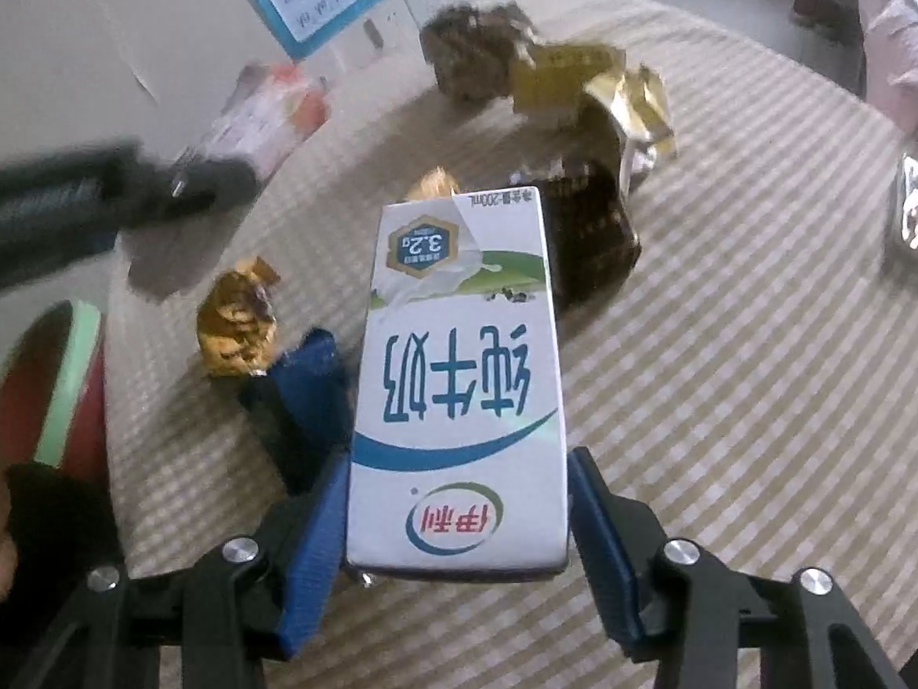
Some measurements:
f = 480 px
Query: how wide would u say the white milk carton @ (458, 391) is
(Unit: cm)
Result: 5.0cm.
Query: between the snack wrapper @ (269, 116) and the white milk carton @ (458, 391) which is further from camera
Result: The snack wrapper.
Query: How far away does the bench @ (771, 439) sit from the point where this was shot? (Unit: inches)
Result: 6.0in.
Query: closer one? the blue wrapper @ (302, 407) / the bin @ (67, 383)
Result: The blue wrapper.
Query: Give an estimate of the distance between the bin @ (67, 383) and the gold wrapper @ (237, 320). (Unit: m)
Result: 0.170m.
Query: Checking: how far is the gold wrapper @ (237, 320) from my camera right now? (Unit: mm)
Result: 235mm.
